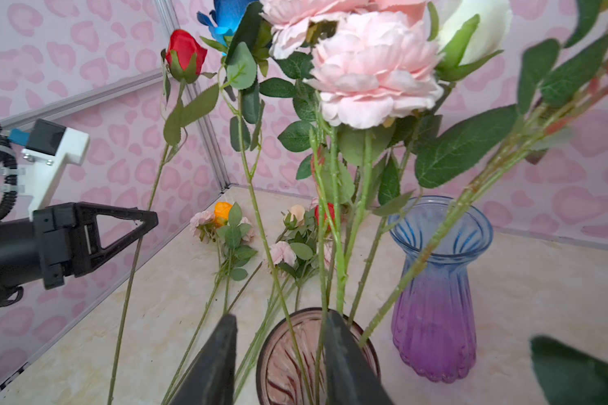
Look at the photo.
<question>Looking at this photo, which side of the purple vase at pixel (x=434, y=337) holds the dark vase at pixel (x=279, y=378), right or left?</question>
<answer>left</answer>
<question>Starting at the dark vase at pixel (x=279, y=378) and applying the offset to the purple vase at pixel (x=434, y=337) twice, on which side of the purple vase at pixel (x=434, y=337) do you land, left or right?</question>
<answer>right</answer>
